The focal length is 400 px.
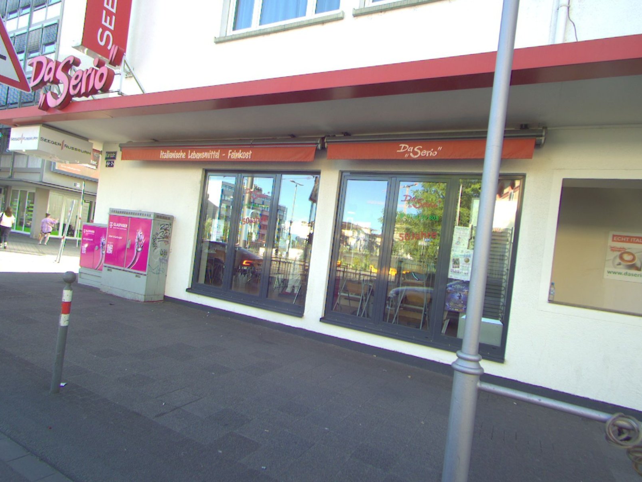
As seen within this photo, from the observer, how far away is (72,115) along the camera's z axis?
728 cm

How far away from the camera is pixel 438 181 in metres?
5.82

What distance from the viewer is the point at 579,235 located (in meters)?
6.71

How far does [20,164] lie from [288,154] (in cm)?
2672

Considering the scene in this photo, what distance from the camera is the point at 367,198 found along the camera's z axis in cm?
1571

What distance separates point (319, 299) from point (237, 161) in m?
2.72

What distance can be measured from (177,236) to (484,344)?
5929 millimetres

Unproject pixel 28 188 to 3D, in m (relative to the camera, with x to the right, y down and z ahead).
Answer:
(-18.58, -3.18, 24.35)

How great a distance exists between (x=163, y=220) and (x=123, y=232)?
3.14 ft

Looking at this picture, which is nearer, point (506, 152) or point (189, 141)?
point (506, 152)

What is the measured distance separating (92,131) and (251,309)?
518 cm

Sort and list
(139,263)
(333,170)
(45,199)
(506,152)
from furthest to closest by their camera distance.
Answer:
(45,199), (139,263), (333,170), (506,152)

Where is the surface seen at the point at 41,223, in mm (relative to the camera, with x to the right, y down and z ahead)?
(-15019, -911, 20565)

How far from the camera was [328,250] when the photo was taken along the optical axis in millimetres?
6497

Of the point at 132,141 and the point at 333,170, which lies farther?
the point at 132,141

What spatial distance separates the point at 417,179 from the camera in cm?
598

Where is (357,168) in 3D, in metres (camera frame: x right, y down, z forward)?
(0.57, -1.10, 6.34)

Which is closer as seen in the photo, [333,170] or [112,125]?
[333,170]

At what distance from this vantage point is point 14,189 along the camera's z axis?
25049 mm

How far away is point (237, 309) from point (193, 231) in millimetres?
1851

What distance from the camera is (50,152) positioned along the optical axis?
8428 mm

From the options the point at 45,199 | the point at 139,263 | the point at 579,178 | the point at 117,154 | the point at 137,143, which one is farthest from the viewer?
the point at 45,199

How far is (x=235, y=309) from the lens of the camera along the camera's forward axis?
23.6ft
